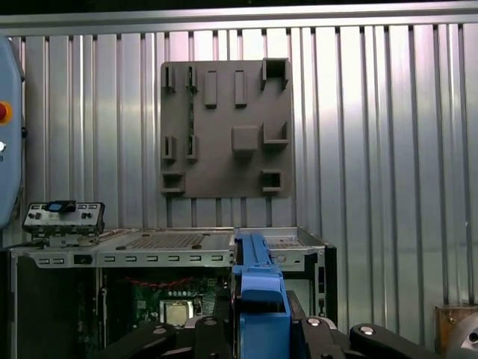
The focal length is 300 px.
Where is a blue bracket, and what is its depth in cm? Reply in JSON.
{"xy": [264, 330], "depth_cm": 12.0}
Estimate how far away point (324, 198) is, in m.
0.470
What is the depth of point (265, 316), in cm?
12.1
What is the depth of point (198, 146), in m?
0.464
